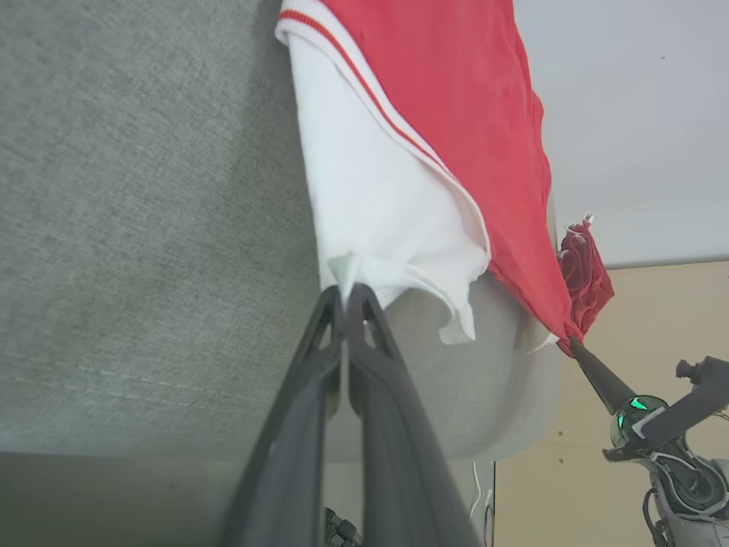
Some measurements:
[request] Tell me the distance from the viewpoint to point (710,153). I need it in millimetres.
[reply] 840
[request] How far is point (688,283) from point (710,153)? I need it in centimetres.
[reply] 39.5
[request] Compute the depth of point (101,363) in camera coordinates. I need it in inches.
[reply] 3.6
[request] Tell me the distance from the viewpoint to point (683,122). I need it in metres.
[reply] 0.780
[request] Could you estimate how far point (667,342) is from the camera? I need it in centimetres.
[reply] 105.2
